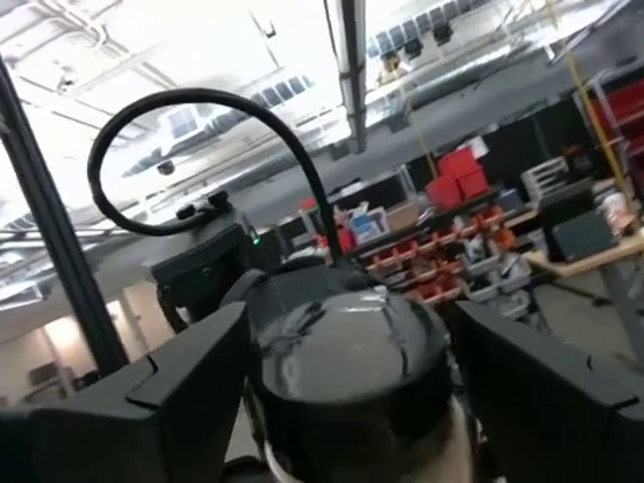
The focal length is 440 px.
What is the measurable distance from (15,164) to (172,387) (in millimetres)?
703

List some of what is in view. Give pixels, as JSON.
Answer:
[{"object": "cap", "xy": [348, 334]}]

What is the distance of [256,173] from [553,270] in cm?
367.3

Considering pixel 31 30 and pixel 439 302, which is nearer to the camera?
pixel 439 302

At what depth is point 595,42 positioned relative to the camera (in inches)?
179.55

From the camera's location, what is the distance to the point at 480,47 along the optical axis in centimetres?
456.1

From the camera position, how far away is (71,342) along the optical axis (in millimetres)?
4624

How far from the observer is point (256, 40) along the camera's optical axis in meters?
3.57

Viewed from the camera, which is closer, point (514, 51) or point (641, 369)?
point (641, 369)

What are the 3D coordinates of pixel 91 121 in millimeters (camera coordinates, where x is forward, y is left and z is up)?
(3625, 1969, 1027)

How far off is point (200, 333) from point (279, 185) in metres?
5.04

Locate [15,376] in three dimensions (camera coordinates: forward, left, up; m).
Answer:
(4.428, 3.252, -1.430)

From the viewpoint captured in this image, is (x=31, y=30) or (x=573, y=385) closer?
(x=573, y=385)

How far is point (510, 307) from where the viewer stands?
2.11m

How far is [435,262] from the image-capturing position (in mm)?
2197

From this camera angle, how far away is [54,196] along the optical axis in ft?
2.01

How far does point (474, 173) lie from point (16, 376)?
193.90 inches

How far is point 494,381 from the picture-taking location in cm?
8.7
